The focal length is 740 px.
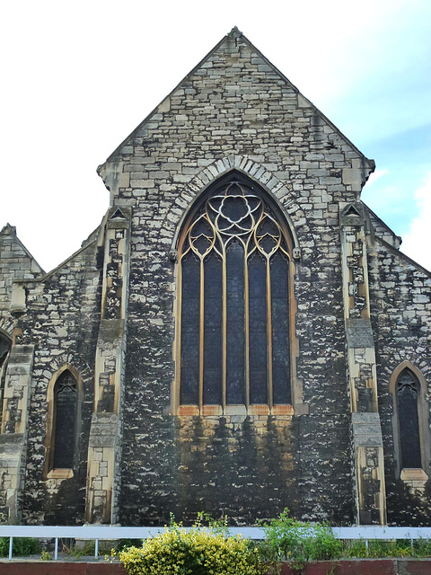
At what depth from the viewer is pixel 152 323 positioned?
16375 mm

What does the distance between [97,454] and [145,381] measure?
6.55ft

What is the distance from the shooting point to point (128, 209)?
17.0 meters

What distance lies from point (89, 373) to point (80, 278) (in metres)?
2.23

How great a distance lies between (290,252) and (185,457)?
515 centimetres

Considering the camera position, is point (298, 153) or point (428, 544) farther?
point (298, 153)

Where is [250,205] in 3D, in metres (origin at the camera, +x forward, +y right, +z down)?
(17.41, 0.82, -1.94)

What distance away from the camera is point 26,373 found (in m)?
16.3

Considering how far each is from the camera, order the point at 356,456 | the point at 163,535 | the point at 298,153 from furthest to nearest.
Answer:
1. the point at 298,153
2. the point at 356,456
3. the point at 163,535

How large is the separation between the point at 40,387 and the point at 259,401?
4.87 metres

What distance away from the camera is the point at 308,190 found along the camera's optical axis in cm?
1714

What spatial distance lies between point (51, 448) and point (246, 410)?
14.2 feet

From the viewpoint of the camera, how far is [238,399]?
1612 cm

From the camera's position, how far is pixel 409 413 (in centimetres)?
1605

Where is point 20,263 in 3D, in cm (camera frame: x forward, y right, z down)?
(2038, -541, -66)

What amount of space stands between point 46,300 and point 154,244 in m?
2.81

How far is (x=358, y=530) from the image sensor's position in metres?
12.6

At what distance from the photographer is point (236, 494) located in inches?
604

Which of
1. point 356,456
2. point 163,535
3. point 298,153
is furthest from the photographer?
point 298,153

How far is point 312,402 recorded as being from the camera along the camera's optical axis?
51.9 feet

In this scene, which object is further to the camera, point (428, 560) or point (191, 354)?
point (191, 354)

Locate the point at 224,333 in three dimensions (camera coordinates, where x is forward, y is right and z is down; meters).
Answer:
(16.41, 0.21, 1.03)

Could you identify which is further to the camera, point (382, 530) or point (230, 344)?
point (230, 344)
